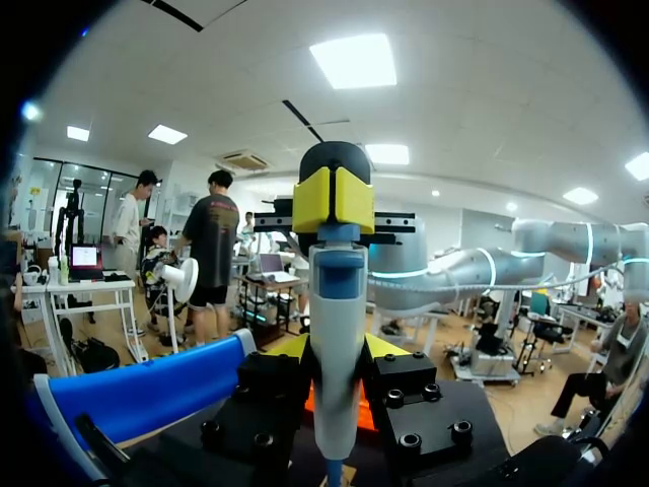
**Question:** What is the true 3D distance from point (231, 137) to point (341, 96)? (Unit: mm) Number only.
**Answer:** 1897

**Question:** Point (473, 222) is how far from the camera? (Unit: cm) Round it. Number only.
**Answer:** 444

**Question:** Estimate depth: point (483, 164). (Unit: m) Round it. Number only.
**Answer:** 2.42

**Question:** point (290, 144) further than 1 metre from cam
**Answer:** Yes

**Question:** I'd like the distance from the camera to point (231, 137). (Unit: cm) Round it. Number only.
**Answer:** 267

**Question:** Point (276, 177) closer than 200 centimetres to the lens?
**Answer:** No

